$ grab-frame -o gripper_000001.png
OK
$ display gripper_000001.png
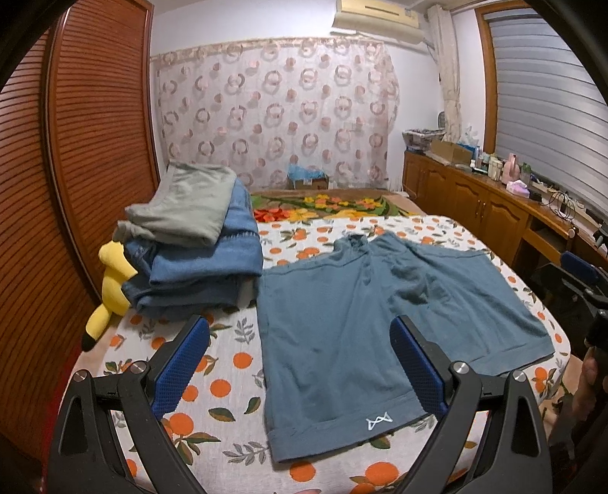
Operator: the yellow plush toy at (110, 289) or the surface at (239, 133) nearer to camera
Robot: The yellow plush toy at (110, 289)
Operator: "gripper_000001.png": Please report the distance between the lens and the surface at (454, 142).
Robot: 63 inches
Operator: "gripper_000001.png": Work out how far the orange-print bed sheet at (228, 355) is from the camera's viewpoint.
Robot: 9 inches
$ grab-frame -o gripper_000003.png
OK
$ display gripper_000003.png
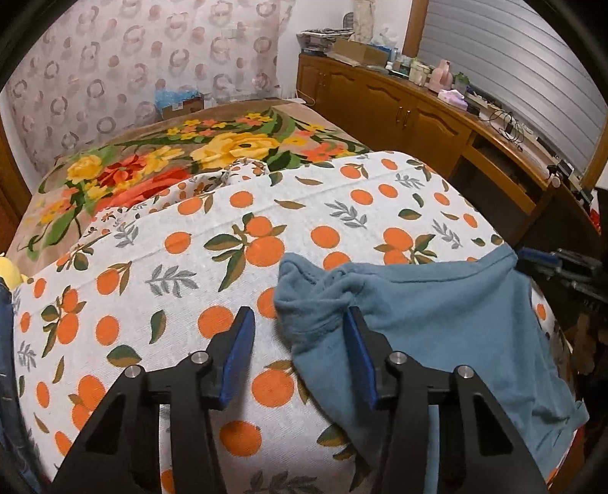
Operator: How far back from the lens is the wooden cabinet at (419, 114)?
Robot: 38 inches
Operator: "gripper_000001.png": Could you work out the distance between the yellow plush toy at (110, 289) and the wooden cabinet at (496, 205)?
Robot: 73 inches
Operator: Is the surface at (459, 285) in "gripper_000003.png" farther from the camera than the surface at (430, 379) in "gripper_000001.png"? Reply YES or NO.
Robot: YES
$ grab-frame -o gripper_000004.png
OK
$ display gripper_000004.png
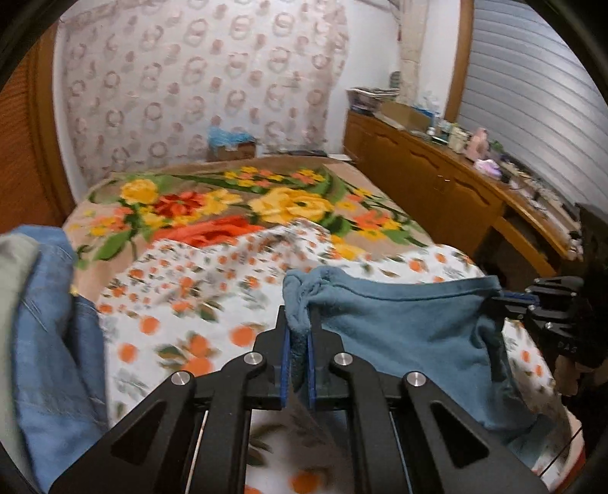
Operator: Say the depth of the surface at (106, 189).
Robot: 30 inches
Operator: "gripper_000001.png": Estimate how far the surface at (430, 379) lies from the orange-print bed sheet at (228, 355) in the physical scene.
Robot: 9 inches
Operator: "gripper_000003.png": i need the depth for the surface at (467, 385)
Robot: 2 inches
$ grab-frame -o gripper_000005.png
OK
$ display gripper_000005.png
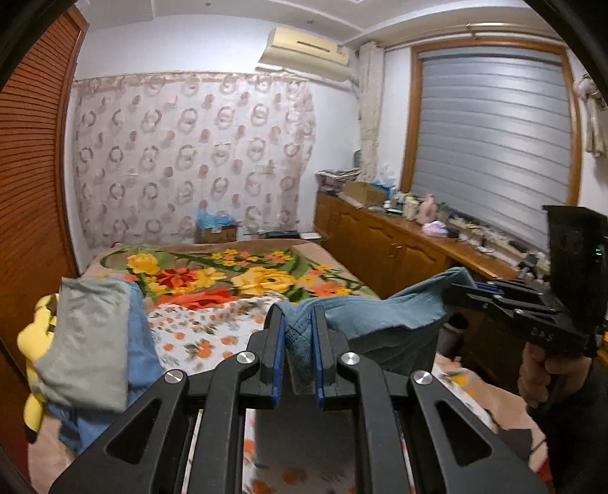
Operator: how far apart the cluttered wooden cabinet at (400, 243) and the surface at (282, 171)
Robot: 48 inches
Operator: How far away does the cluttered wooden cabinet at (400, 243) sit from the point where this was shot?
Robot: 58 inches
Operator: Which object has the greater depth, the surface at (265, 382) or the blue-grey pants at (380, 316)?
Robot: The blue-grey pants at (380, 316)
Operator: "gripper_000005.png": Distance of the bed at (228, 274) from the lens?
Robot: 44 inches
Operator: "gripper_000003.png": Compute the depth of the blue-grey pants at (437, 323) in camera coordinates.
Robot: 5 inches
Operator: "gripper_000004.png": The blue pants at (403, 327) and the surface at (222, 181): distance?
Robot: 39 inches
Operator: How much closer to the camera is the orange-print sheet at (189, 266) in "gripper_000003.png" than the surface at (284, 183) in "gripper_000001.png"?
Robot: 78 inches
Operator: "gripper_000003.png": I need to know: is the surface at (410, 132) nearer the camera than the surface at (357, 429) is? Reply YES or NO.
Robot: NO
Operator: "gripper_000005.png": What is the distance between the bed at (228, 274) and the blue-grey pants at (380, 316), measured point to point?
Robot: 42 inches
